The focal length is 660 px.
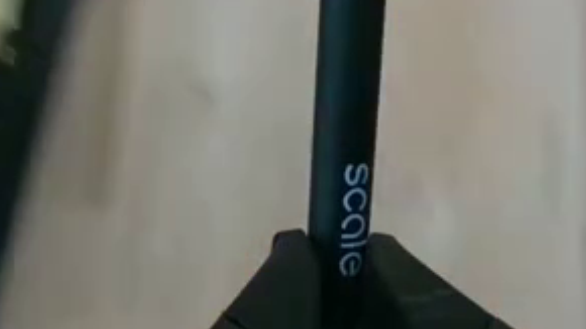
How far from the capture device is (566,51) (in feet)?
0.80

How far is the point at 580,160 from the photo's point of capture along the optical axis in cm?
23.7

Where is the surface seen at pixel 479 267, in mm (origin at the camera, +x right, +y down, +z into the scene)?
(66, 36, 234)

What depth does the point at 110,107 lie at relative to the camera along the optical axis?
0.26 meters

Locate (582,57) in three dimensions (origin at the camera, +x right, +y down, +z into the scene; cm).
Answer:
(10.7, -4.0, 24.2)

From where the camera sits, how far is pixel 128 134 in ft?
0.83

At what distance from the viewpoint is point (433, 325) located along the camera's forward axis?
0.07m

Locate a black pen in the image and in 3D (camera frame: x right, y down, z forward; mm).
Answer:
(346, 43), at (7, -17, 92)

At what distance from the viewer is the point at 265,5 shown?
25.7 cm

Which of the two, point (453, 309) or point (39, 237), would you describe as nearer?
point (453, 309)

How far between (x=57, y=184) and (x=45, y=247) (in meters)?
0.02

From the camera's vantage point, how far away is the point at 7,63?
0.24 metres

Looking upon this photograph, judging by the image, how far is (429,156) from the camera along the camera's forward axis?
0.24 m

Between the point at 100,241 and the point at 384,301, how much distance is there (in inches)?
7.40

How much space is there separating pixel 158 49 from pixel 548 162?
15.4cm

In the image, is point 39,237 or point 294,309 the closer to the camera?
point 294,309

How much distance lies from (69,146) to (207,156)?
0.06m
